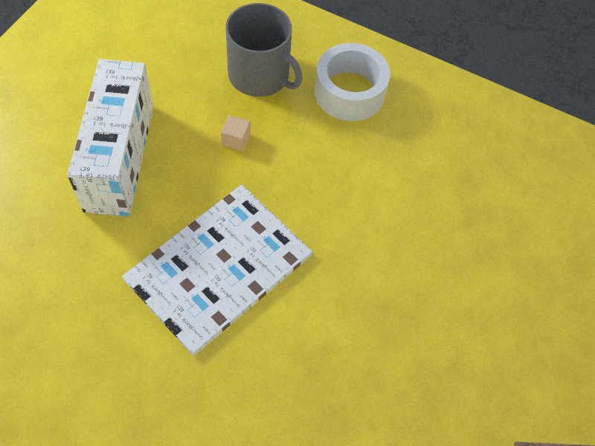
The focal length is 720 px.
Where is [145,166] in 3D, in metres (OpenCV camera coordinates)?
(-0.208, -0.078, 0.984)

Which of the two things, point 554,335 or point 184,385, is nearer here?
point 184,385

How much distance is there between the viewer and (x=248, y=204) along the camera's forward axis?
3.123ft

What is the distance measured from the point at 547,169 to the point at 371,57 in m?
0.295

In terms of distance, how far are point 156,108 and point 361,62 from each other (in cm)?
30.6

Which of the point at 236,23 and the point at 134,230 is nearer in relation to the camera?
the point at 134,230

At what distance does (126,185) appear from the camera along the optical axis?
2.990ft

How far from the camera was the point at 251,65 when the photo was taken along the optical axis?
991 mm

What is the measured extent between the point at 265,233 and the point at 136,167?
0.196 meters

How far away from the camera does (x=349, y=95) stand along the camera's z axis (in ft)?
3.280

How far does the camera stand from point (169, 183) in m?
0.973

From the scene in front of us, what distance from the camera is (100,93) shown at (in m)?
0.923

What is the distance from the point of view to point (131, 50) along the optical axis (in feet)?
3.543

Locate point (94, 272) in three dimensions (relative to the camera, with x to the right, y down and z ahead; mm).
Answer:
(-255, 62, 906)

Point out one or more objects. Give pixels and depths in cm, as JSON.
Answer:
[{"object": "block", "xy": [236, 133], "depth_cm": 97.9}, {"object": "mug", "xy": [260, 36], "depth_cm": 106.5}, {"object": "box", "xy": [111, 138], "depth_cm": 89.1}]

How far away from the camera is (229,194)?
0.957 metres

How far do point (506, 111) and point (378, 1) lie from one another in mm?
1117
